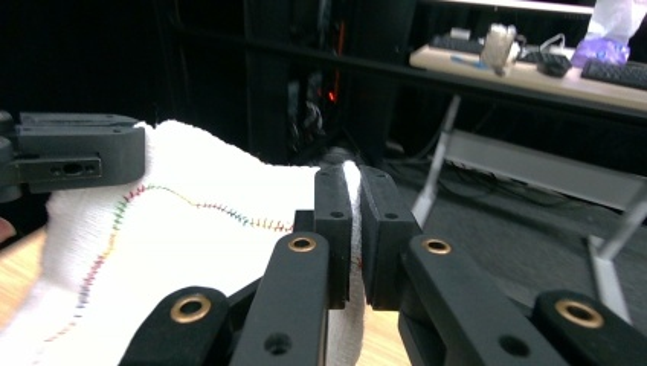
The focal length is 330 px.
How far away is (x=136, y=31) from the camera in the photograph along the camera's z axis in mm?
1200

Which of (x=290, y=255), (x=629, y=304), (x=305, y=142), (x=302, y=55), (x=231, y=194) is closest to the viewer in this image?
(x=290, y=255)

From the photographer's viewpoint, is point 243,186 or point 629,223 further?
point 629,223

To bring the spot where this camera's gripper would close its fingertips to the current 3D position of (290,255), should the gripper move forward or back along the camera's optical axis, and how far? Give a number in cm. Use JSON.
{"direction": "back", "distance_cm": 4.5}

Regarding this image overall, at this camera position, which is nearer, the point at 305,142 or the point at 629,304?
the point at 629,304

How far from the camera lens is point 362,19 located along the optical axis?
162.6cm

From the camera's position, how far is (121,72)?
1.216m

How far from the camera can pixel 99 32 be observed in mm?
1118

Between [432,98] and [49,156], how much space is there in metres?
1.829

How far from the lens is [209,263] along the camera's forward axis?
118mm

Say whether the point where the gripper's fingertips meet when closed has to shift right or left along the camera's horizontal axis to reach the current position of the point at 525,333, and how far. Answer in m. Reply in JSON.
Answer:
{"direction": "right", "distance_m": 0.021}

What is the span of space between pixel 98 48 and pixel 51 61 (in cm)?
15.1

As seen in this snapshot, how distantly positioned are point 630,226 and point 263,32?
1558 mm

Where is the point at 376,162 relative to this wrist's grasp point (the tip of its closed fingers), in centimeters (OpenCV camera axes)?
(24.6, -11.0, 145.5)

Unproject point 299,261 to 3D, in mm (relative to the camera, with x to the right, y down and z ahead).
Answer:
(-4, 15, 66)

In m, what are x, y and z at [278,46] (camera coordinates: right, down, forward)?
(-0.135, -0.425, 1.020)

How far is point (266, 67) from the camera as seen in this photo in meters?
1.327

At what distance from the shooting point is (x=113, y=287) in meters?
0.125

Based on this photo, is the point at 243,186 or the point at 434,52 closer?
the point at 243,186

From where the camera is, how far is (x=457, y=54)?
106.1 centimetres

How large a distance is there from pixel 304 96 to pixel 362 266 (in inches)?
67.61

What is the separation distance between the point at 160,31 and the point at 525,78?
1200 mm

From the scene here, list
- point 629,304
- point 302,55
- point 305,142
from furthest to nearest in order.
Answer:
1. point 305,142
2. point 629,304
3. point 302,55

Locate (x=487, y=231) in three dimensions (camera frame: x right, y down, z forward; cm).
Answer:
(74.2, 21.2, 148.0)

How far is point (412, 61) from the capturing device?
39.60 inches

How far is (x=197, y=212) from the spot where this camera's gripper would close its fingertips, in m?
0.064

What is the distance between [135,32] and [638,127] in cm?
151.1
